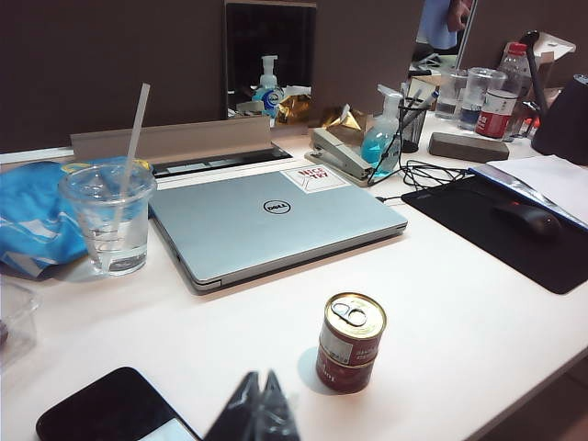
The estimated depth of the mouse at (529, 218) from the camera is 64.3 centimeters.
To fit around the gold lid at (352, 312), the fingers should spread 5.3 centimeters.
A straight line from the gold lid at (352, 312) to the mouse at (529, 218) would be 42.1 centimeters long.
